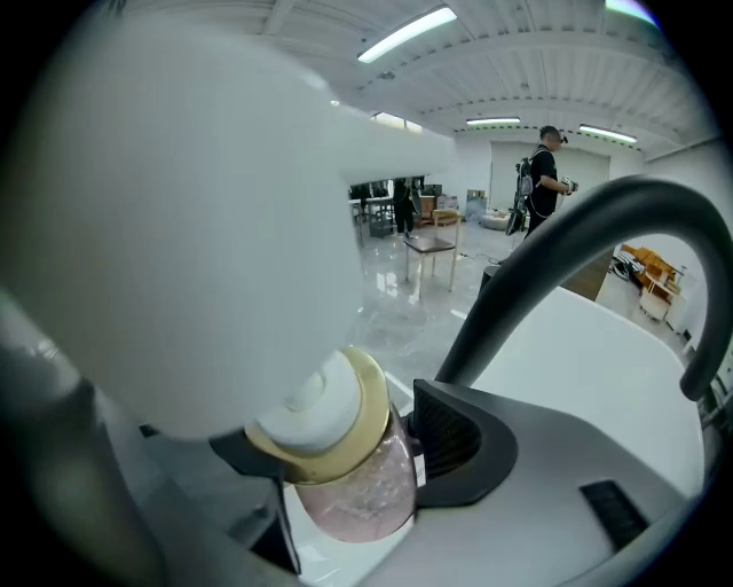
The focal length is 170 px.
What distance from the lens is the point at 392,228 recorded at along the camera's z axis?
363.5cm

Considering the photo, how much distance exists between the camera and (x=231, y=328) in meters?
0.10

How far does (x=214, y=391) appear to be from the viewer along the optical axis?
9.9 centimetres
